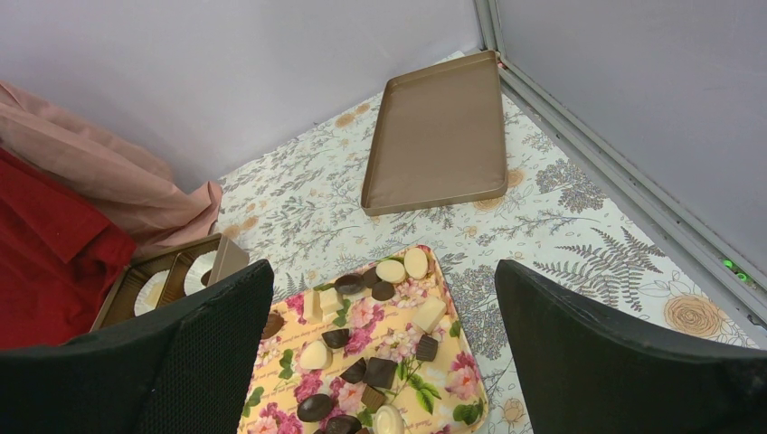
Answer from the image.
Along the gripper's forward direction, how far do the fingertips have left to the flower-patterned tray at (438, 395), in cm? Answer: roughly 2.9 cm
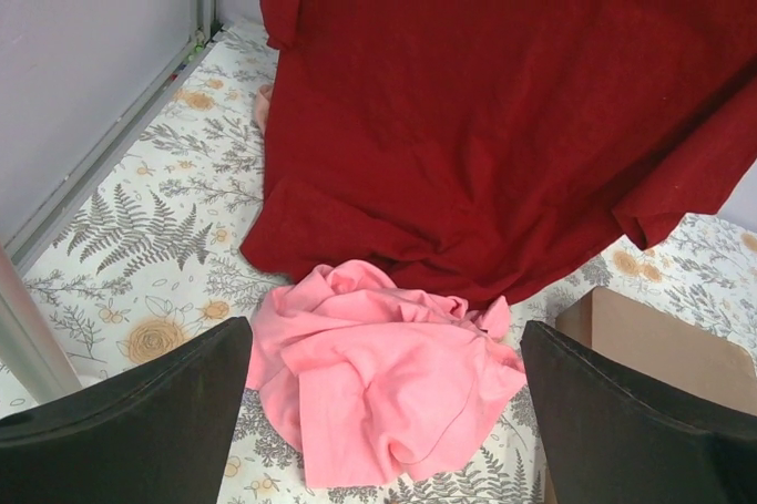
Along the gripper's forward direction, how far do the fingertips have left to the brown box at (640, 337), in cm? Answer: roughly 17.0 cm
